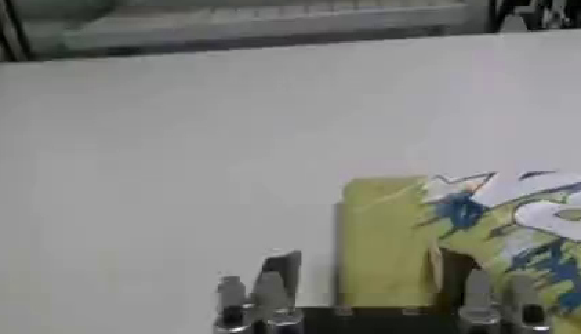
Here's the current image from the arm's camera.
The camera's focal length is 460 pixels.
Q: For this image, determine the depth of point (272,193). Roughly is fine.
A: 30 centimeters.
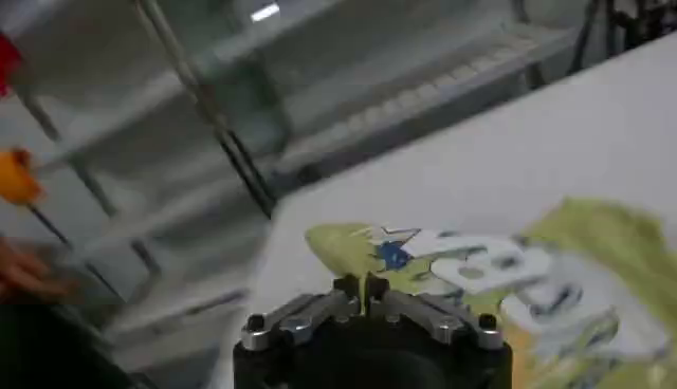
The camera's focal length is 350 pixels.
Q: For this image, determine the depth of point (188,173). Roughly is fine.
A: 148 centimeters.
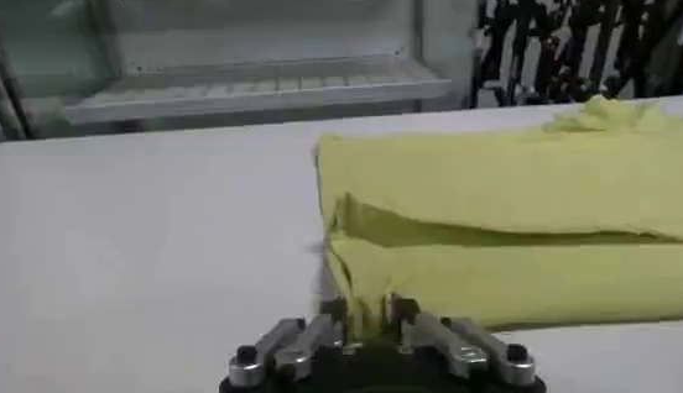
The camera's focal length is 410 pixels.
Q: For this image, determine the depth of point (519,240). Roughly is fine.
A: 28 centimeters.
